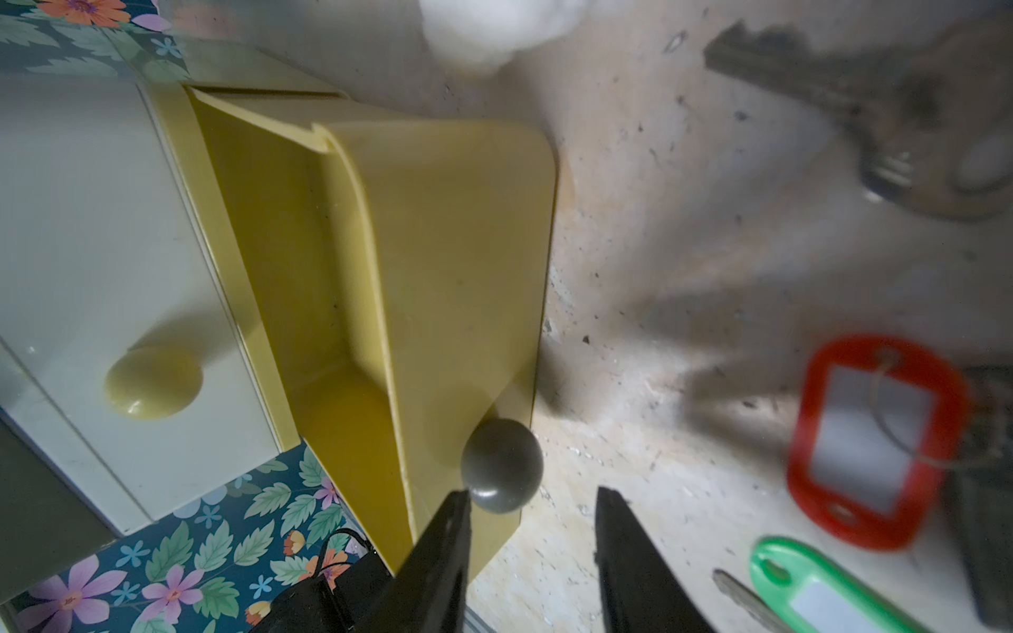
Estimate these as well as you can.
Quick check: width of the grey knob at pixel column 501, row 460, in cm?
2.7 cm
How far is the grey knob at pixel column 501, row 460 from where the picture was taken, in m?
0.112 m, roughly.
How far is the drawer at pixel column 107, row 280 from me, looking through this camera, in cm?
Estimated at 13.3 cm.
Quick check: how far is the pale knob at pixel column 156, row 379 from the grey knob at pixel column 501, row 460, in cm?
About 14.6 cm, straight-line.
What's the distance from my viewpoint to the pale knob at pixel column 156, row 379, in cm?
Its depth is about 14.3 cm.
